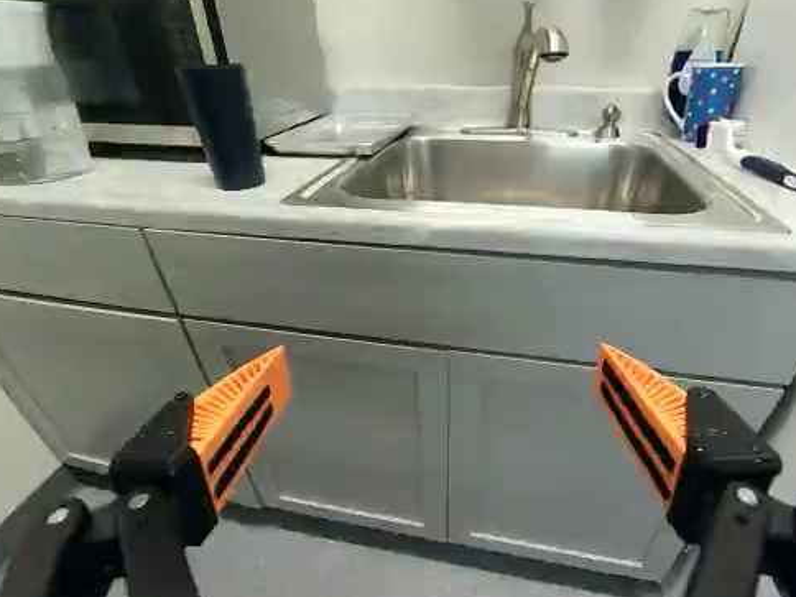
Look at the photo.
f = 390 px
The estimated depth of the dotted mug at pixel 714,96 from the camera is 29 inches.
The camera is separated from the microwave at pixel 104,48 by 25 inches.
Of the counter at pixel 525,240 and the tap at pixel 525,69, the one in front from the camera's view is the counter.
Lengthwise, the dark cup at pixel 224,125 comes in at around 7 inches.
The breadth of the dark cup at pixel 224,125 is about 3 inches.
